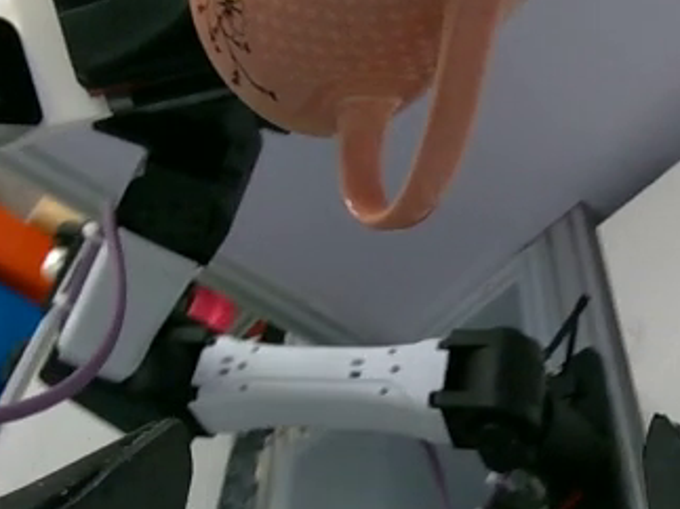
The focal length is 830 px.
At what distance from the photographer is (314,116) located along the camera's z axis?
258 millimetres

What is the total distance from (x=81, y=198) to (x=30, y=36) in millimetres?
548

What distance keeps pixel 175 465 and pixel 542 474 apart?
19.78 inches

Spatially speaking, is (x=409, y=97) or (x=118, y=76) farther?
(x=118, y=76)

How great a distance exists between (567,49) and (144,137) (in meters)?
0.442

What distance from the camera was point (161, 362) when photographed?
62.7cm

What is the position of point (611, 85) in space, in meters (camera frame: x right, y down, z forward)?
(0.250, -0.156, 0.753)

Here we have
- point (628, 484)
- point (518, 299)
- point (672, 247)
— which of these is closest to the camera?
point (628, 484)

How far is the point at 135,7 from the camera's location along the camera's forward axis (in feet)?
0.979

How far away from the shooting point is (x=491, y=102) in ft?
2.544

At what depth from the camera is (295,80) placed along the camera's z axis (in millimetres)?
246

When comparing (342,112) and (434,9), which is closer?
(434,9)

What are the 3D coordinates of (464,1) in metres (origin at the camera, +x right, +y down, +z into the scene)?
(0.030, -0.060, 0.199)

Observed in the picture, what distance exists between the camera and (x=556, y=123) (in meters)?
0.782

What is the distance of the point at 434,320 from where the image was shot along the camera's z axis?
37.49 inches

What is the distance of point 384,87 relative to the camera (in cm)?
23.8

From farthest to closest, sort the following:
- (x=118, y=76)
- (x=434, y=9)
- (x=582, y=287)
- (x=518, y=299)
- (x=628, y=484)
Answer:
1. (x=518, y=299)
2. (x=582, y=287)
3. (x=628, y=484)
4. (x=118, y=76)
5. (x=434, y=9)

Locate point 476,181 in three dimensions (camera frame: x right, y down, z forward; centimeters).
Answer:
(13.8, -7.3, 83.3)

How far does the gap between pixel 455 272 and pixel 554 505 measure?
0.347 metres

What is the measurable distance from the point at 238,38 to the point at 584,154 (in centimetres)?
61.5

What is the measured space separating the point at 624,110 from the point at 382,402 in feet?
1.270

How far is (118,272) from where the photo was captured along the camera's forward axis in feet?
1.611

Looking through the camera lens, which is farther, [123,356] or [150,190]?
[123,356]
